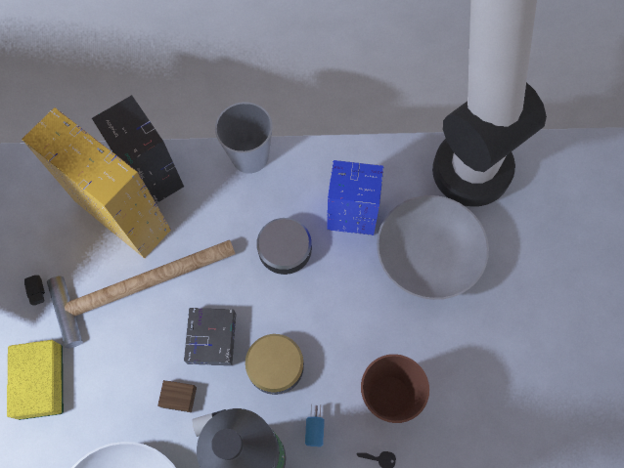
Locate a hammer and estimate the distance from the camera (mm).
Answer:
(124, 288), 1040 mm

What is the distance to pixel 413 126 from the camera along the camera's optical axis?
1.444 m

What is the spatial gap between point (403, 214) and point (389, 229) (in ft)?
0.109

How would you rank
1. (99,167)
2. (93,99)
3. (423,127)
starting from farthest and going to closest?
(423,127) → (93,99) → (99,167)

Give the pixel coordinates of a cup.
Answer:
[245,135]

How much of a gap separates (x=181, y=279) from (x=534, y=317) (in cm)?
54.4

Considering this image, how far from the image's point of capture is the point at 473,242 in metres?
1.063

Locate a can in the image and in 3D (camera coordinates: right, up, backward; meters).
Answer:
[274, 363], at (-0.054, -0.188, -0.986)

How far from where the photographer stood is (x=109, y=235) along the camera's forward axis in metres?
1.098

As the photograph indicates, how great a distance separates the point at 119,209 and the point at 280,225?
0.254 m

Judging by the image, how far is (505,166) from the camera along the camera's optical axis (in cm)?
109.2

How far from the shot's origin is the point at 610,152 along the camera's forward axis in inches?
44.72

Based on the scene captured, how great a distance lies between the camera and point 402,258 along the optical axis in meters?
1.072

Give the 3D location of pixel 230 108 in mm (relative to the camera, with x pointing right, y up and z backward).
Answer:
(-127, 195, -1068)

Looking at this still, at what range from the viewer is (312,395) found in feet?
3.292

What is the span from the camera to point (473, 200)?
108.1 cm

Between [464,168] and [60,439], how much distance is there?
2.380 feet

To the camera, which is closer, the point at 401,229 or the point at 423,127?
the point at 401,229

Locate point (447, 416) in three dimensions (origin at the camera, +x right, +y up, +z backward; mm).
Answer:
(195, -264, -990)

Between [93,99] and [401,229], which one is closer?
[401,229]
